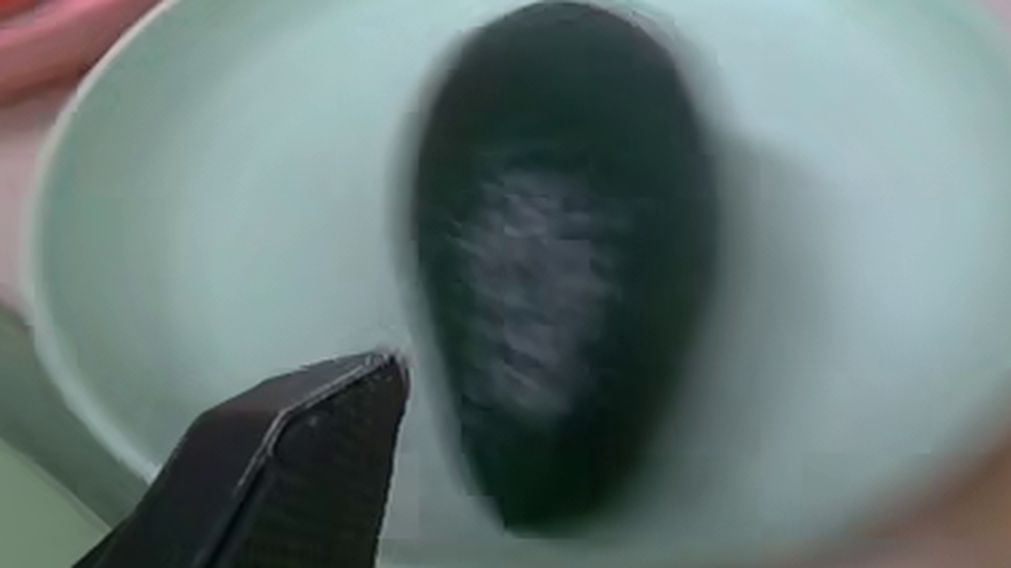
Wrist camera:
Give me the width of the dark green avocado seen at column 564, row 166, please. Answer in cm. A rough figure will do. I'd put it at 5 cm.
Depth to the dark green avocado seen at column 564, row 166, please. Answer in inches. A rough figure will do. Looks like 6 in.
